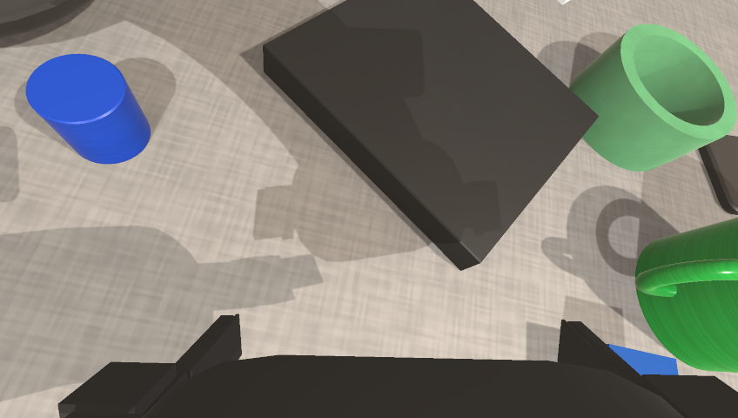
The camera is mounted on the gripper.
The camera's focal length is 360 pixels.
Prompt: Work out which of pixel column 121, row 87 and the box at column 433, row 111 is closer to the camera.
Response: pixel column 121, row 87

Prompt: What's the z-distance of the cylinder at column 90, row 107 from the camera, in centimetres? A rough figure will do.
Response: about 15 centimetres

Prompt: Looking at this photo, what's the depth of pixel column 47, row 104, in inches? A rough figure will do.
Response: about 6 inches

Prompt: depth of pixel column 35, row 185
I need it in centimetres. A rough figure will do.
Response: about 17 centimetres

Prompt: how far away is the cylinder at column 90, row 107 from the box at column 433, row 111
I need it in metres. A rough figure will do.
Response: about 0.17 metres

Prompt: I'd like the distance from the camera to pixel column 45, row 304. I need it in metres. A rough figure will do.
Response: about 0.16 metres

